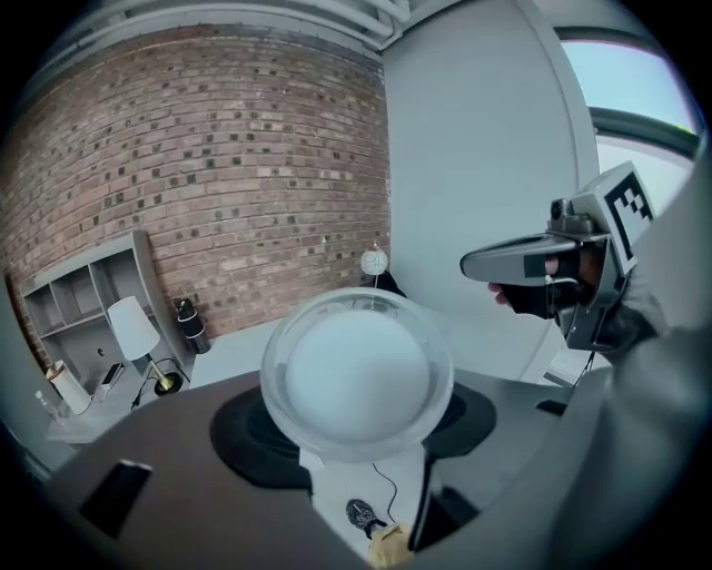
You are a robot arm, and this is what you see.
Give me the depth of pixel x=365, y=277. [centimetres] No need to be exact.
115 cm

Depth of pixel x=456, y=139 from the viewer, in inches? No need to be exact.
25 in

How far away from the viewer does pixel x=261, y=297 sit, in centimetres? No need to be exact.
79 cm

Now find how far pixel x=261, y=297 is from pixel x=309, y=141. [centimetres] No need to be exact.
83 cm

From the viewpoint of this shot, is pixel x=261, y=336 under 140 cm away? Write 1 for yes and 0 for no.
1

